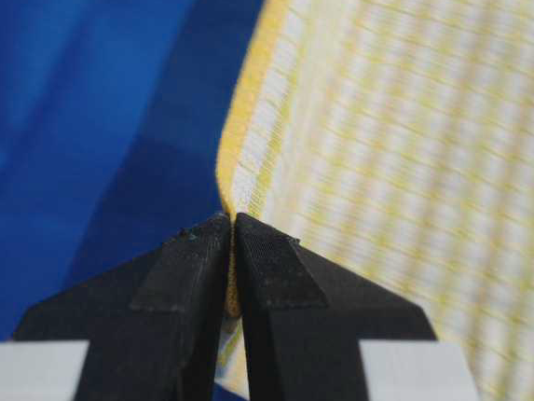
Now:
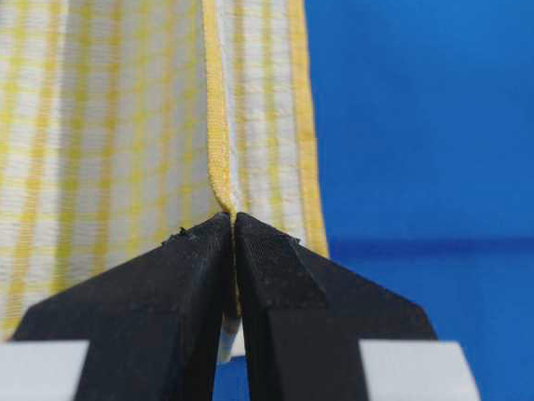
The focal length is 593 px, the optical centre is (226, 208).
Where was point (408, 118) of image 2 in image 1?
out of view
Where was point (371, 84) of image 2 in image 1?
out of view
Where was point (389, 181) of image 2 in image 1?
out of view
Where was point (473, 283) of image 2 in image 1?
out of view
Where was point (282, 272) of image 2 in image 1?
on the gripper
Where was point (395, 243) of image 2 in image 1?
out of view
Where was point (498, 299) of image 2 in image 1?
out of view
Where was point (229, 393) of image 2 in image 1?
out of view
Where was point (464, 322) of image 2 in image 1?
out of view
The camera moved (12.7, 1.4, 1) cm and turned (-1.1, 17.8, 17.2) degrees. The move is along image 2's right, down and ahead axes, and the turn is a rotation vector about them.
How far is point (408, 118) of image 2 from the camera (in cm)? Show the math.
In image 1: out of view, so can't triangulate
Depth ~ 26.3 cm
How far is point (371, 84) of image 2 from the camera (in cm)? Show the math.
In image 1: out of view, so can't triangulate
Depth ~ 26.7 cm
